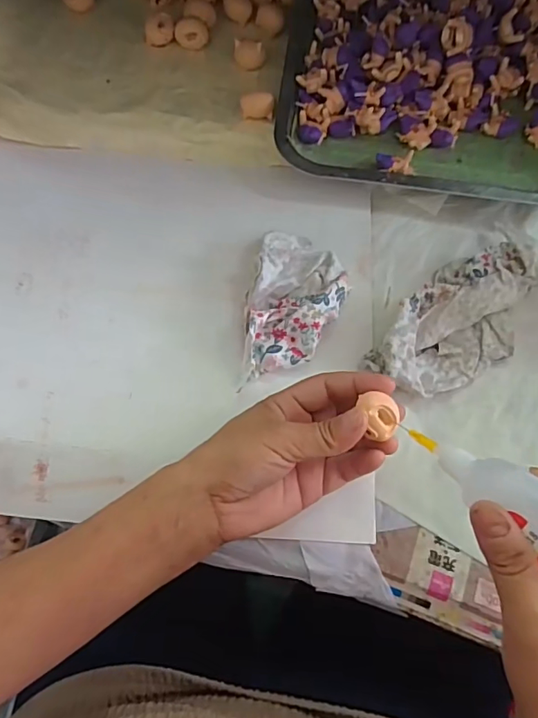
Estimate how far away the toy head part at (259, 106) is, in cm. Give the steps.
Edge pixels: (240, 106), (274, 106)
Real size ~ 3.0 cm
Apparent size = 274 - 240 = 34 px
Focal length ~ 500 px
Depth = focal length * real size / apparent size = 500 * 3.0 / 34 = 44.1 cm
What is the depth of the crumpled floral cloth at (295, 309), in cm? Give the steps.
Edge pixels: (286, 234), (242, 386)
Real size ~ 12.0 cm
Apparent size = sqrt((286 - 242)**2 + (386 - 234)**2) = 158 px
Depth = focal length * real size / apparent size = 500 * 12.0 / 158 = 38.0 cm
